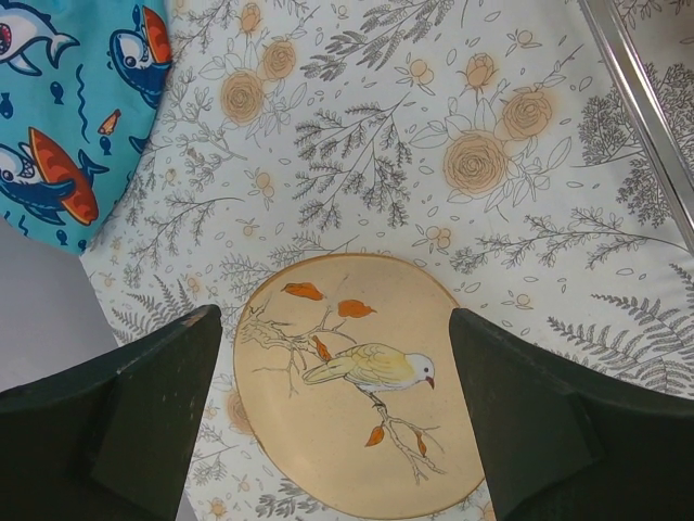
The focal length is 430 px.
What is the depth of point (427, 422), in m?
0.302
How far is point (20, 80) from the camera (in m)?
0.315
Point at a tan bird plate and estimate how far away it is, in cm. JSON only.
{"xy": [348, 382], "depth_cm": 32.2}
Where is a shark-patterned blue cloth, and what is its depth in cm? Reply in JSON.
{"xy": [85, 64], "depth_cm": 33.2}
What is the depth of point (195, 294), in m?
0.377
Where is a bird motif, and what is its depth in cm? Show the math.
Pixel: (376, 368)
Edges: (366, 344), (369, 393)
Span in the image = √((369 − 366)² + (393 − 344)²) = 49 px
Real span ≈ 3.8 cm
Distance from the camera = focal length × real span / span in the image = 430 × 3.8 / 49 = 33.3 cm
